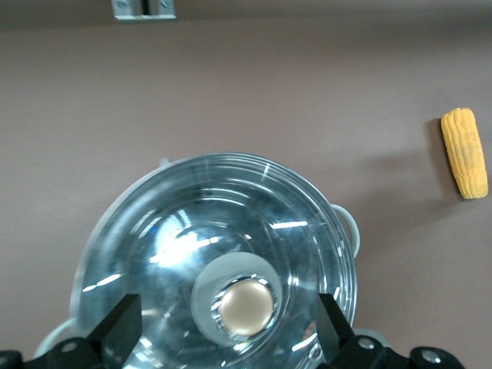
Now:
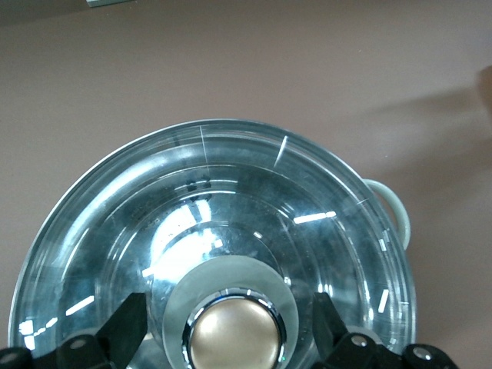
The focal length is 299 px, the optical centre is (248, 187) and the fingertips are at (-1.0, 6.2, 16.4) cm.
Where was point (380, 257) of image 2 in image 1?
[337, 262]
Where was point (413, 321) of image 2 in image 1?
[353, 312]
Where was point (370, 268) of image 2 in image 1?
[329, 268]
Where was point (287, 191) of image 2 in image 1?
[269, 203]
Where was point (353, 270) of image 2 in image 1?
[316, 268]
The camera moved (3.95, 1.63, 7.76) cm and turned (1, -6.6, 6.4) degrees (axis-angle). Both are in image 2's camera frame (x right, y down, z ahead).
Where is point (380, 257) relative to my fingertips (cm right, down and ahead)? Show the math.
Same point in image 1: (337, 262)
Lens distortion: small
With the camera's turn undone = (337, 262) rotated by (-1, 6.6, -6.4) degrees = (385, 258)
Shift in x = 385 - 380 = 5 px, too small to triangulate
Depth: about 18.7 cm
Right of the camera = (x - centre x) * depth / focal length = (380 - 248) * 18.7 / 299 = 8.3 cm
Down from the camera = (y - centre y) * depth / focal length = (257 - 187) * 18.7 / 299 = 4.4 cm
From the fingertips = (right, down, depth) - fingertips = (8.3, 4.4, 18.7) - (-1.0, 6.2, 16.4) = (9.3, -1.8, 2.3) cm
If I closed now, would that point be between the fingertips? no
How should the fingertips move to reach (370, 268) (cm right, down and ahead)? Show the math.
Same point in image 1: (329, 268)
Lens distortion: small
With the camera's turn undone = (329, 268) rotated by (-1, 6.6, -6.4) degrees = (377, 265)
Shift in x = 377 - 370 = 7 px, too small to triangulate
Depth: about 19.0 cm
Right of the camera = (x - centre x) * depth / focal length = (370 - 248) * 19.0 / 299 = 7.8 cm
Down from the camera = (y - centre y) * depth / focal length = (268 - 187) * 19.0 / 299 = 5.1 cm
From the fingertips = (right, down, depth) - fingertips = (7.8, 5.1, 19.0) - (-1.0, 6.2, 16.4) = (8.8, -1.1, 2.6) cm
If I closed now, would that point be between the fingertips? no
